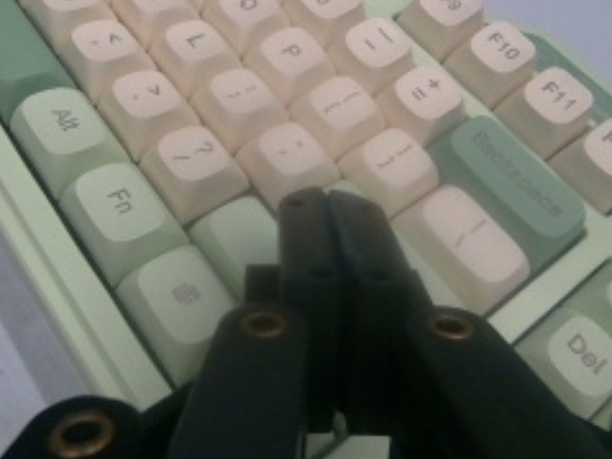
Is the big cream Enter key's width bigger than 3.5 cm? Answer yes or no. -> No
